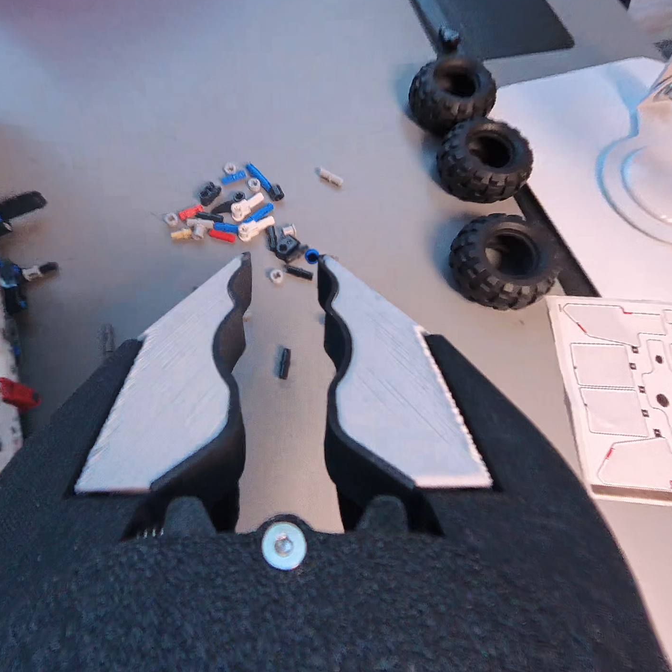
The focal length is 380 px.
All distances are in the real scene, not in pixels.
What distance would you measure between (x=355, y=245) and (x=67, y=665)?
0.710 feet

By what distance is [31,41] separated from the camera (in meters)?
0.242

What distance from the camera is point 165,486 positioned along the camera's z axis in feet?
0.206

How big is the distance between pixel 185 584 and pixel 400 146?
0.274 metres

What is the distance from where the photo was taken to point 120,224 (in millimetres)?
215

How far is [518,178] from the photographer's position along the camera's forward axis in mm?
236

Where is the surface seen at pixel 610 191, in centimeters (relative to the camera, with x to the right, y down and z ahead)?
(17.4, -9.6, 26.3)

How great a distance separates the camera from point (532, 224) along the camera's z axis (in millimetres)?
225

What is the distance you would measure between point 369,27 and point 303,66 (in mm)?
71

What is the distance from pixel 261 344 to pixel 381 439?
0.474 feet

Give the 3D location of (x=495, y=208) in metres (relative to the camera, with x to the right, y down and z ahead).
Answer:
(0.101, -0.084, 0.255)

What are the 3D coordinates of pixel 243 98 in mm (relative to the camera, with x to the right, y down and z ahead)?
(-66, -172, 254)

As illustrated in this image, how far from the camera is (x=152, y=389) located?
0.078 metres

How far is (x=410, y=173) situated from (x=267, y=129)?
0.102 meters

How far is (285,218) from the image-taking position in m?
0.232

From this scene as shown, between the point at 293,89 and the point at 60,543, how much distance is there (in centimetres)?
29.7

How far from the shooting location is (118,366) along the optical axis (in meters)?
0.082

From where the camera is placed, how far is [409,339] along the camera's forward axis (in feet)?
0.323
